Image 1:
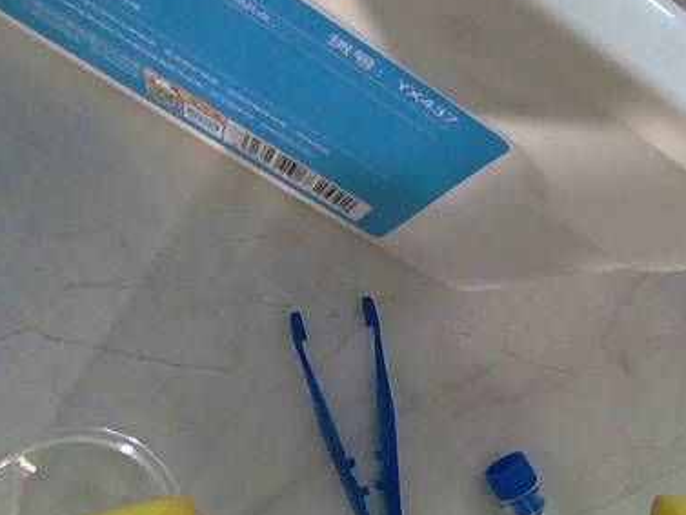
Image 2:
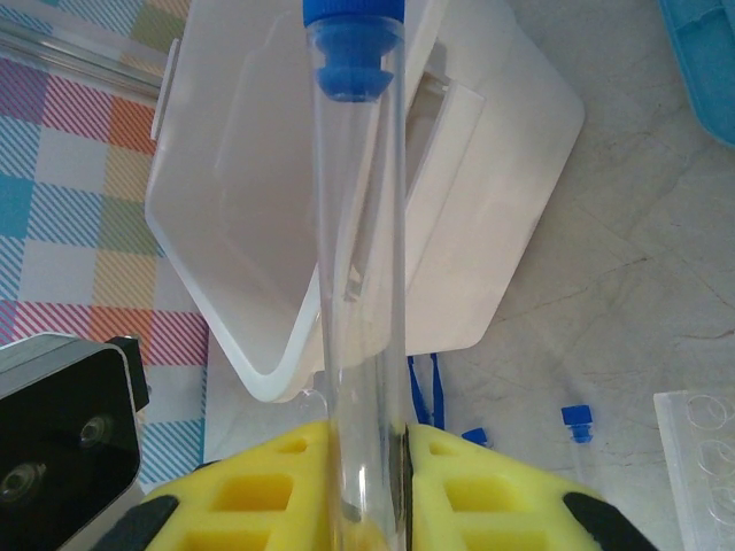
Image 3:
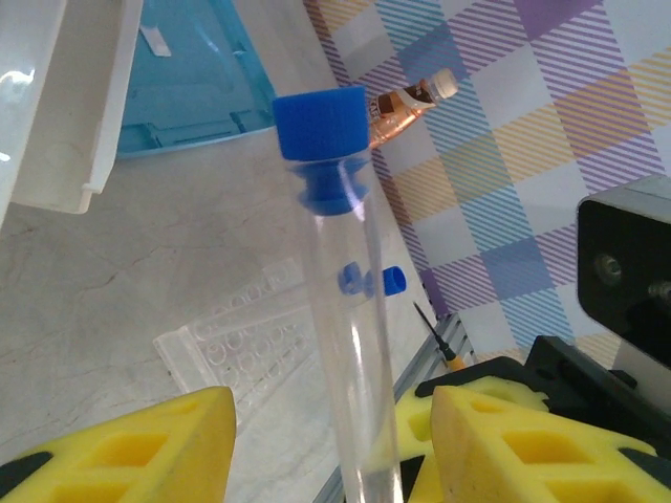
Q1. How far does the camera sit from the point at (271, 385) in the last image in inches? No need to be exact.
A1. 14 inches.

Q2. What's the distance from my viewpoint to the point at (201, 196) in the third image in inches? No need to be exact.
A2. 14 inches.

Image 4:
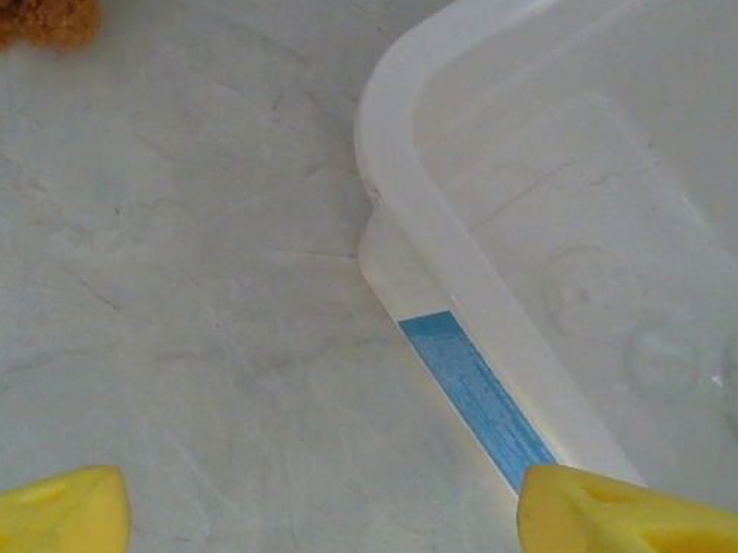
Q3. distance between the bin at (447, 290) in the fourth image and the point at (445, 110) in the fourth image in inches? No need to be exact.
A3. 3 inches.

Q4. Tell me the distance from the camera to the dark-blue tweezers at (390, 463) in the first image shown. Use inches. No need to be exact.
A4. 9 inches.

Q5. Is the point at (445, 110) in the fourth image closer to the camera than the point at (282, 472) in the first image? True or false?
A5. True.

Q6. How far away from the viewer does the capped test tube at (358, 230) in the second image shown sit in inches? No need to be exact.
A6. 3 inches.

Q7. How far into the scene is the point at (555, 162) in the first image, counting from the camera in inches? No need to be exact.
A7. 5 inches.

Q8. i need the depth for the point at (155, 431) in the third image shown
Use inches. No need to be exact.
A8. 3 inches.

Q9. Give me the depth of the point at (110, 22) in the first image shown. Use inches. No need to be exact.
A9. 7 inches.

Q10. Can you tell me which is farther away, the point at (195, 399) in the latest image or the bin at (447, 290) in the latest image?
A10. The point at (195, 399) in the latest image.

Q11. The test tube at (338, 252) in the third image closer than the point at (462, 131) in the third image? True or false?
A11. True.

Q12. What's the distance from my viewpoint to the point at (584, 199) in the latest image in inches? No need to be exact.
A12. 13 inches.

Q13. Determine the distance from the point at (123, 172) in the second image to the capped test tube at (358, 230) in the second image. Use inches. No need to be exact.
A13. 31 inches.

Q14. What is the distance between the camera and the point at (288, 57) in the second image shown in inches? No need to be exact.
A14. 17 inches.

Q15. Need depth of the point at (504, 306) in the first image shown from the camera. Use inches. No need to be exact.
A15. 10 inches.

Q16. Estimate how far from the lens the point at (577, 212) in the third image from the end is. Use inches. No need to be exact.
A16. 11 inches.

